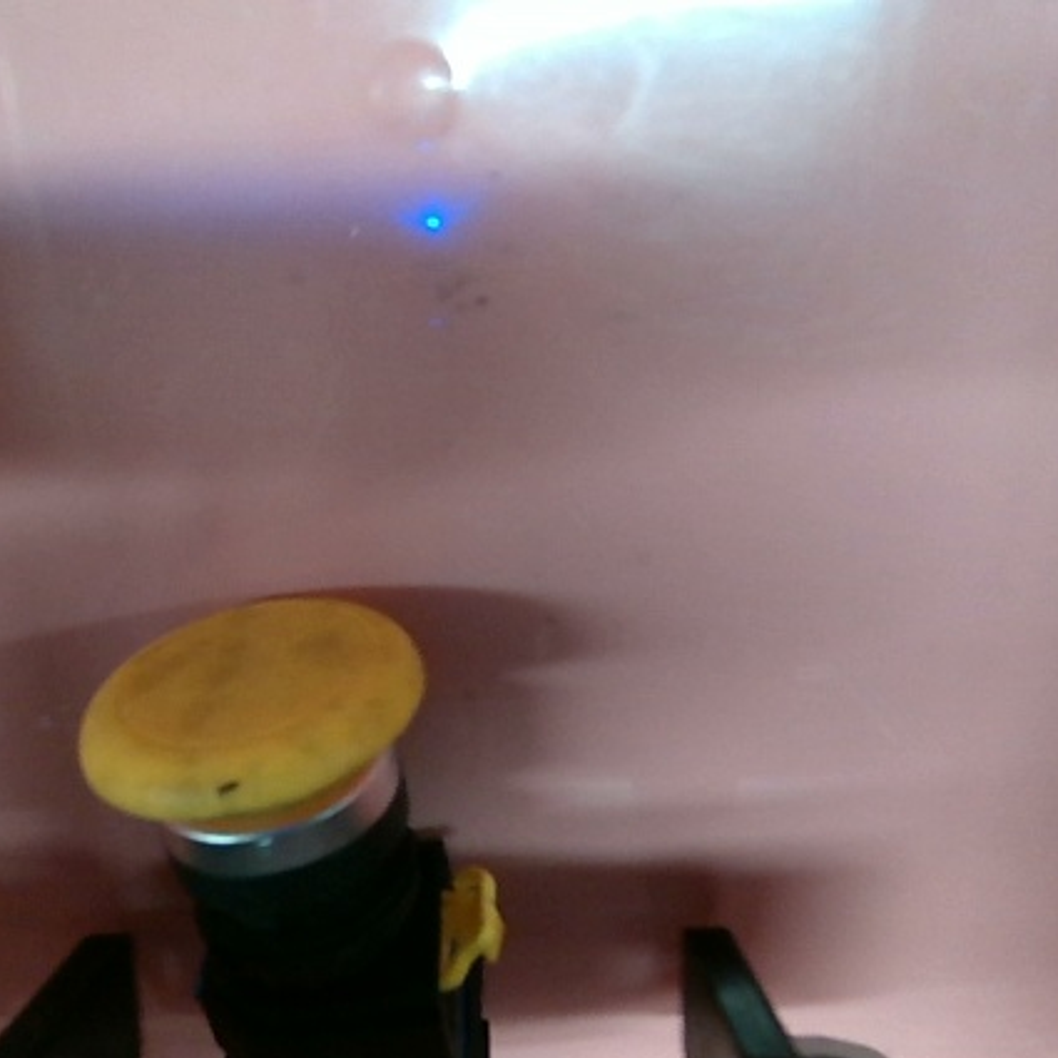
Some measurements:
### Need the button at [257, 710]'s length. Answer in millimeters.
42mm.

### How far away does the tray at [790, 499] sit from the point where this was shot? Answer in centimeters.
12.1cm.

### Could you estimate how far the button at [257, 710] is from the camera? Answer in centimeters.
11.3cm.

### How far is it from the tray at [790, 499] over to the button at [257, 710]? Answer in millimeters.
70mm.

